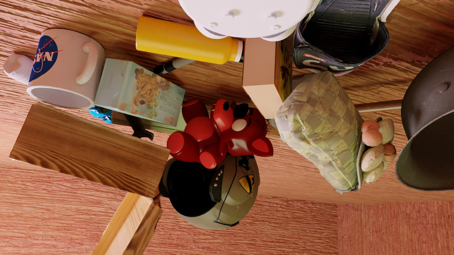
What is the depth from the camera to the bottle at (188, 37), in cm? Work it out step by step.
Edges: (136, 32), (242, 52)
True span across the line of sight: about 14.2 cm
Apparent span = sqrt((242 - 136)^2 + (52 - 32)^2) = 108 px
Focal length: about 330 px
Distance = focal length * true span / apparent span = 330 * 14.2 / 108 = 43.4 cm
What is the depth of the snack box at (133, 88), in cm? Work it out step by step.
Edges: (100, 79), (182, 102)
True span across the line of sight: about 14.4 cm
Apparent span = sqrt((182 - 100)^2 + (102 - 79)^2) = 85 px
Distance = focal length * true span / apparent span = 330 * 14.4 / 85 = 55.9 cm
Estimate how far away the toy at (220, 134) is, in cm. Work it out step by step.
Edges: (166, 146), (271, 143)
True span across the line of sight: about 20.4 cm
Apparent span = sqrt((271 - 166)^2 + (146 - 143)^2) = 105 px
Distance = focal length * true span / apparent span = 330 * 20.4 / 105 = 64.1 cm
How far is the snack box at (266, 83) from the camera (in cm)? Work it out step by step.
Edges: (269, 41), (265, 119)
True span across the line of sight: about 10.8 cm
Apparent span = sqrt((269 - 265)^2 + (119 - 41)^2) = 78 px
Distance = focal length * true span / apparent span = 330 * 10.8 / 78 = 45.7 cm
